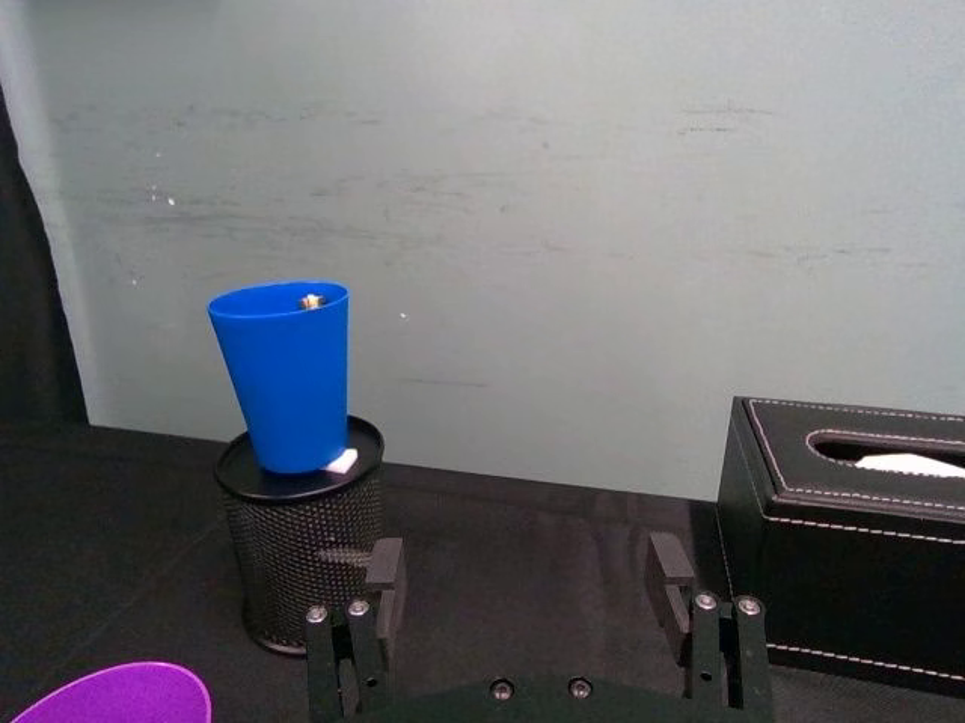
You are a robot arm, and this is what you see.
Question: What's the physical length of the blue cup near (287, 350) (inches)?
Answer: 3.7 in

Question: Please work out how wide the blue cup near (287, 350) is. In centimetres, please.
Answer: 5.0 cm

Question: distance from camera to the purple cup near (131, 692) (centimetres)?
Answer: 22.0 cm

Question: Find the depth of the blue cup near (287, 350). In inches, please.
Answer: 9.8 in

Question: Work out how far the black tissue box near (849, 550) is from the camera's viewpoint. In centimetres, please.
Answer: 26.9 cm

